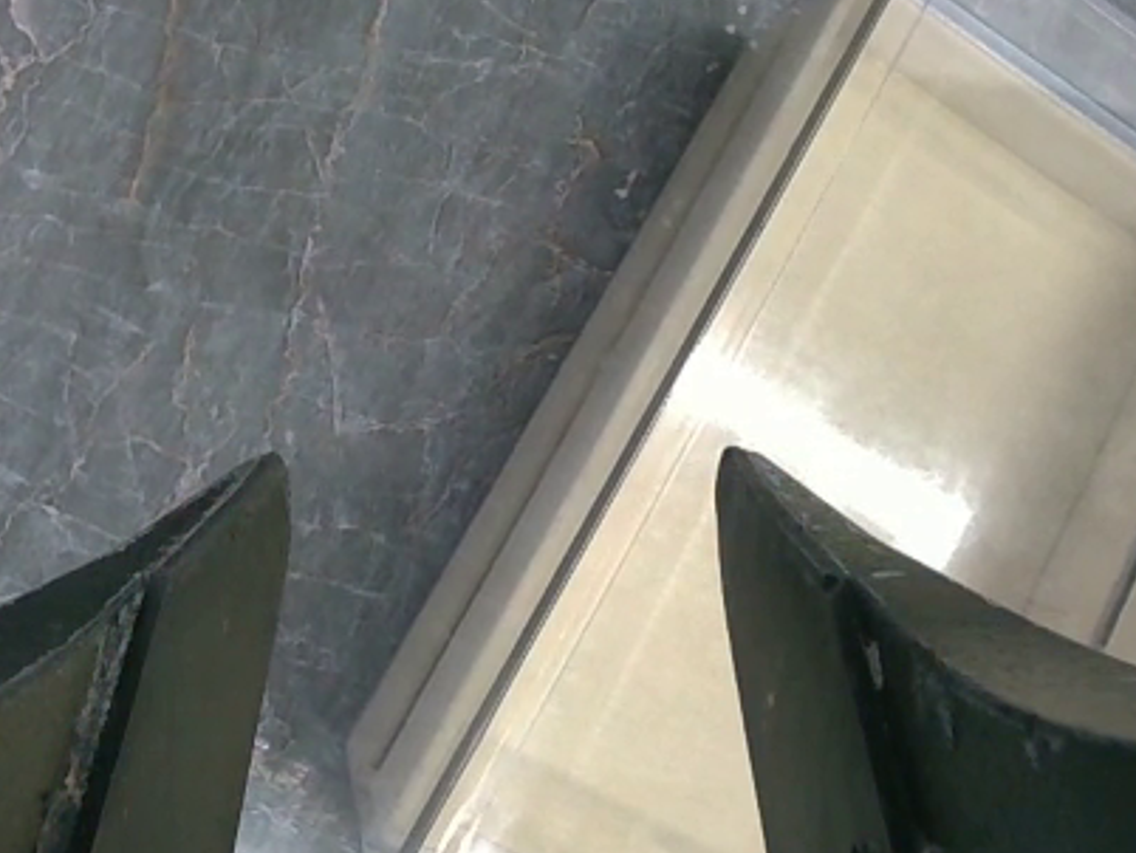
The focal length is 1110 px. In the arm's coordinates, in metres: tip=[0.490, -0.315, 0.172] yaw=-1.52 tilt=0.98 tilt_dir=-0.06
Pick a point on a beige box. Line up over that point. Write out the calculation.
Beige box: pixel (967, 261)
Where the gripper would land: (411, 460)
Gap right in the picture ≈ 0.144 m
Gap up in the picture ≈ 0.053 m
Picture right, in the arm's axes = (cos(yaw), sin(yaw)) = (cos(-1.52), sin(-1.52)) = (0.051, -0.999)
Picture up, in the arm's axes = (-sin(yaw), cos(yaw)) = (0.999, 0.051)
Move = gap right × picture right + gap up × picture up = 0.144 × (0.051, -0.999) + 0.053 × (0.999, 0.051) = (0.060, -0.141) m
Goal = tip + move = (0.490, -0.315) + (0.060, -0.141) = (0.550, -0.456) m
Length of the move = √(0.060² + (-0.141)²) = 0.153 m
Lined up before the move (within 0.02 m)? 0.153 ≥ 0.02, so no
